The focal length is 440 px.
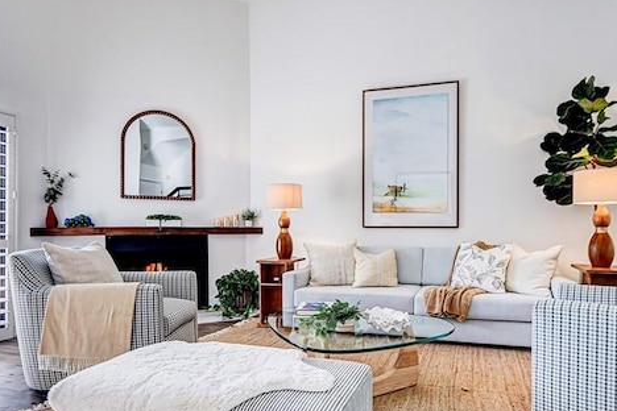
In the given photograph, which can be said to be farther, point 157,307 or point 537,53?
point 537,53

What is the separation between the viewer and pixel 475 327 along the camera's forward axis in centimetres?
339

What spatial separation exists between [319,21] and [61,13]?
2.56 metres

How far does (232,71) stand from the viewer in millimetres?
5176

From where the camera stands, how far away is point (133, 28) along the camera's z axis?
4.91m

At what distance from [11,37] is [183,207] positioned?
2108mm

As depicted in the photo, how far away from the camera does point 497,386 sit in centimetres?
255

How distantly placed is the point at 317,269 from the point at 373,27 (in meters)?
2.62

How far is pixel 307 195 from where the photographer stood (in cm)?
491

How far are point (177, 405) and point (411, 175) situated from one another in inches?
138

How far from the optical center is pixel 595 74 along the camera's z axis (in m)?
3.89

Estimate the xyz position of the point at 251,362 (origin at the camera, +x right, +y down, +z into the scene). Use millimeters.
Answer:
(-213, 597, 1662)

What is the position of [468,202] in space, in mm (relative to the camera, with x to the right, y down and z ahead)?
(1588, -31, 4233)

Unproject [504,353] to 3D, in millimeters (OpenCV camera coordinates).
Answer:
(1503, 1138, 3213)

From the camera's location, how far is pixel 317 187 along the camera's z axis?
192 inches

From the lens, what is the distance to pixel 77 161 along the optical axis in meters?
4.63

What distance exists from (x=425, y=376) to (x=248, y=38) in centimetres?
416

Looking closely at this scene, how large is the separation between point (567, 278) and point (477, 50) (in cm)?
233

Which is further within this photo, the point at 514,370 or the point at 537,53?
the point at 537,53

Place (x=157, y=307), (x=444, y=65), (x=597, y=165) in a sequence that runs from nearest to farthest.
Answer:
(x=157, y=307) < (x=597, y=165) < (x=444, y=65)

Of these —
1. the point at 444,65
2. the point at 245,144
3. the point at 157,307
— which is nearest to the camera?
the point at 157,307

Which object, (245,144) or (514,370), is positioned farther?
(245,144)

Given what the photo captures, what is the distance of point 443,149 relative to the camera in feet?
14.1
